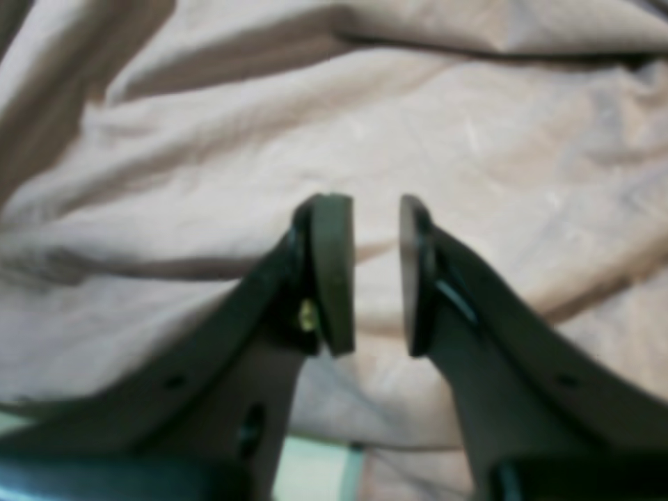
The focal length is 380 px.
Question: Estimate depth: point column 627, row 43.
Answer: The camera is 161 mm from point column 627, row 43.

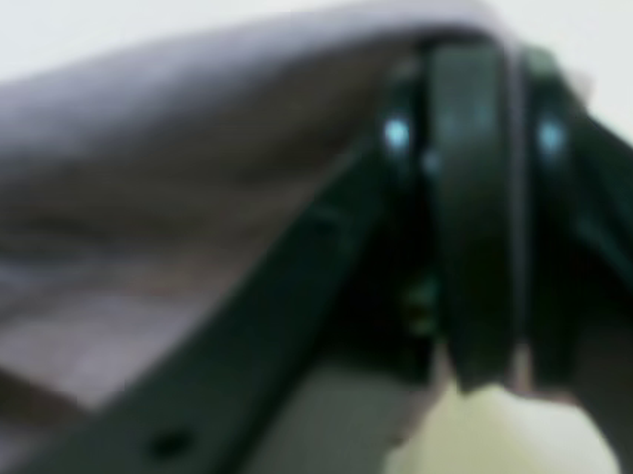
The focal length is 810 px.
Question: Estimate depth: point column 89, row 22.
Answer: The camera is 243 mm from point column 89, row 22.

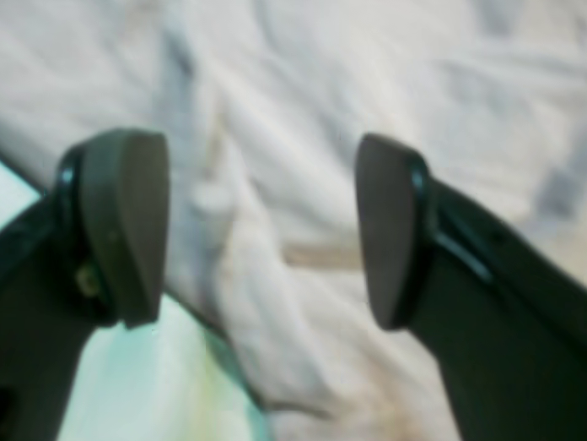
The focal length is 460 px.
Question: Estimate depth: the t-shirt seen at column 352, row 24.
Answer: The camera is 204 mm from the t-shirt seen at column 352, row 24.

